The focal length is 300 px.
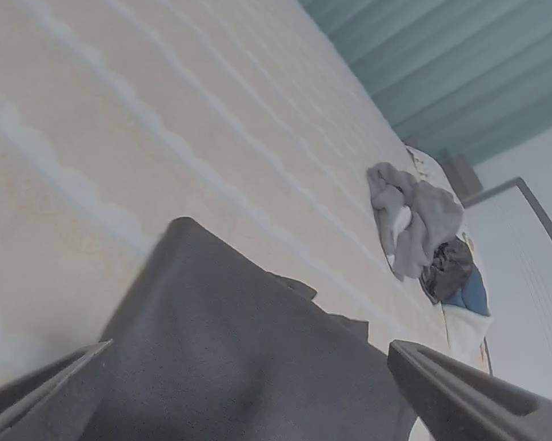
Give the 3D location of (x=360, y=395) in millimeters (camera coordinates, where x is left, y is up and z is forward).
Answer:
(-66, -135, 206)

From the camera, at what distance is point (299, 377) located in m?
0.168

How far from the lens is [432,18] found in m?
1.096

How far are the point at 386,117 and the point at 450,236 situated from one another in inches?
46.43

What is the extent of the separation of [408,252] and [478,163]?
1.549m

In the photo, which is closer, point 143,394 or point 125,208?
point 143,394

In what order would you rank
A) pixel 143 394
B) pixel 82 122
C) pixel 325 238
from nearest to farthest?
1. pixel 143 394
2. pixel 82 122
3. pixel 325 238

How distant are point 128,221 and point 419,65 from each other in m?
1.559

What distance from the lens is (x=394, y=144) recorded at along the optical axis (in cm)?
101.4

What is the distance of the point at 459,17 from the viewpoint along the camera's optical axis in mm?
1060

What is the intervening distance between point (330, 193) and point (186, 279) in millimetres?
255

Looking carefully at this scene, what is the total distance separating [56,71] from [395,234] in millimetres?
457

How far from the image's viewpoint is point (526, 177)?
1.251m

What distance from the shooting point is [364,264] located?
0.357 m

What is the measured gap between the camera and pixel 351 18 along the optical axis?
1.181 metres

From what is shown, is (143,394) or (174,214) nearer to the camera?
(143,394)

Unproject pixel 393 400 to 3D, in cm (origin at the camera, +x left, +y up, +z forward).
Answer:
(-10.9, -16.4, 23.9)

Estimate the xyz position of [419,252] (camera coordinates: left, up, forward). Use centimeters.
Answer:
(-21.5, -4.9, 42.2)

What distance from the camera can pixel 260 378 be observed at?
0.148 metres

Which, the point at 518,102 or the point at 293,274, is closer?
the point at 293,274

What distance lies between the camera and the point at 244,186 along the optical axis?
9.17 inches

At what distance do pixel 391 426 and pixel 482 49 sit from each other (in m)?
1.615

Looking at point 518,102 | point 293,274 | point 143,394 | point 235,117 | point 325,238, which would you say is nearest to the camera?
point 143,394
